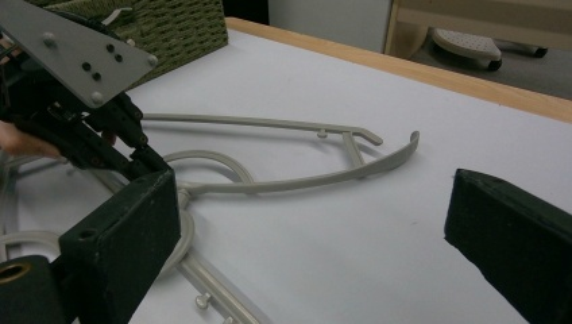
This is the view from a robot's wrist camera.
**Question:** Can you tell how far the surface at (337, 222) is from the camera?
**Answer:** I'd estimate 24.3 centimetres.

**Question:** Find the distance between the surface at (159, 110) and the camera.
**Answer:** Around 38.2 centimetres.

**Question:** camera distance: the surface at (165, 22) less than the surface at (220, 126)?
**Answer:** No

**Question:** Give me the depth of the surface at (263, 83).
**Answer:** Approximately 41.7 centimetres.

